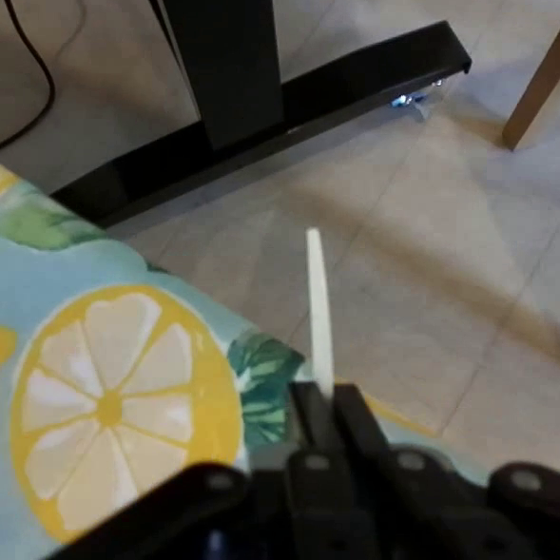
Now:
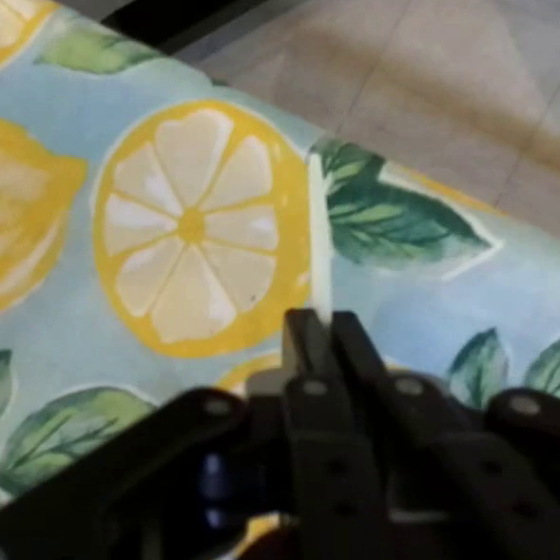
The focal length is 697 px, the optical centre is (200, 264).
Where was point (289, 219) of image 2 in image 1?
[204, 412]
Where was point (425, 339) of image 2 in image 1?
hidden
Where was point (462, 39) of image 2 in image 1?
[444, 212]
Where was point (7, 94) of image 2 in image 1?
out of view
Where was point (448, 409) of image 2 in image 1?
on the gripper
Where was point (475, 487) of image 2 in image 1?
on the gripper
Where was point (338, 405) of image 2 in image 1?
on the gripper
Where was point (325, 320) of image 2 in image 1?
on the gripper
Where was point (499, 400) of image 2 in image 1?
on the gripper
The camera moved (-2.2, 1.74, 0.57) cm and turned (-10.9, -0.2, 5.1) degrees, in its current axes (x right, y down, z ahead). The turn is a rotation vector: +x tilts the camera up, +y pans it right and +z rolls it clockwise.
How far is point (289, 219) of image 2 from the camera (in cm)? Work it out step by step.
Match in image 1: (204, 412)
Lens distortion: small
With the camera's turn undone = (204, 412) rotated by (10.9, 0.2, -5.1) degrees = (213, 276)
Disparity in x = 213 − 289 = -76 px
Pixels from centre = 213 − 200 = 13 px
Depth = (focal length × move right − pixels from centre × move ahead) / disparity = (697 × (-2.2) − 13 × 0.57) / (-76) = (-1533.4 − 7.41) / (-76) = -1540.81 / (-76) = 20.3 cm
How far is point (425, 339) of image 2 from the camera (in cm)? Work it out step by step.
Match in image 1: hidden, so can't triangulate
Estimated depth ≈ 19.6 cm
